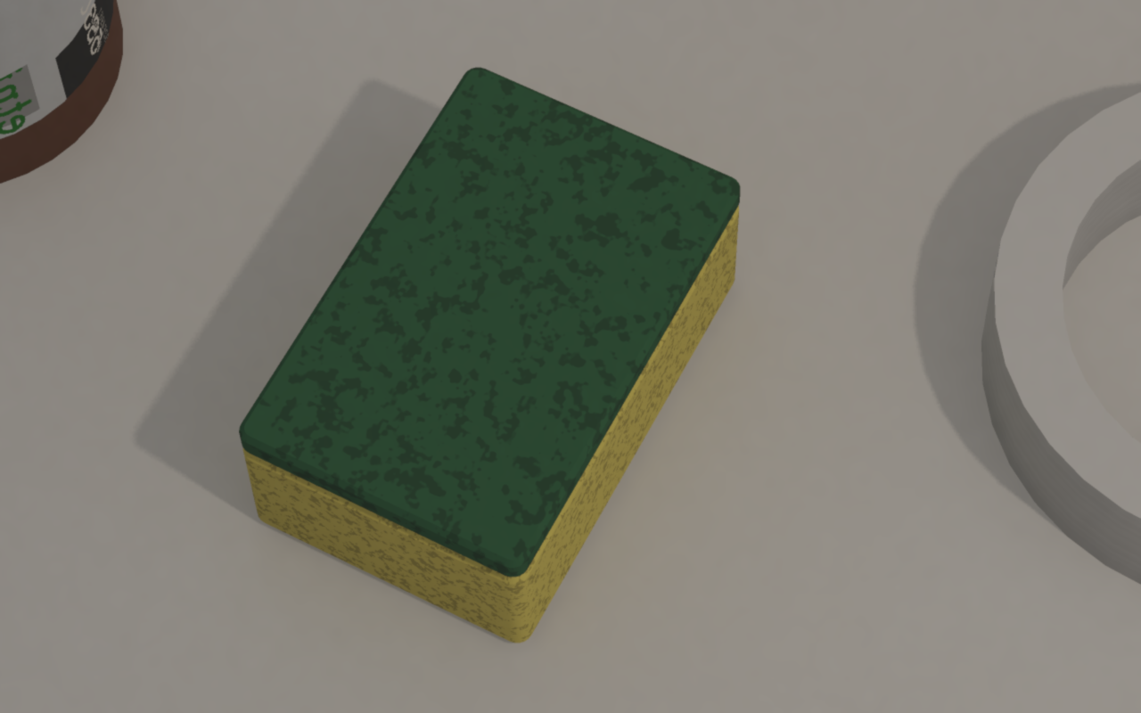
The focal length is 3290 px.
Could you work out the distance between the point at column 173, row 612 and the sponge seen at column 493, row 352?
77mm.

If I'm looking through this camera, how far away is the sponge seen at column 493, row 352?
581mm.

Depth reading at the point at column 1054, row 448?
584mm.

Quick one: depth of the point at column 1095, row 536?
594mm.

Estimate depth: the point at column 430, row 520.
566mm.

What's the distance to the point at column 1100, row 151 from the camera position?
613mm.

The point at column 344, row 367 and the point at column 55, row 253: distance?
82mm.

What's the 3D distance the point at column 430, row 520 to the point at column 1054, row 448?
112mm.

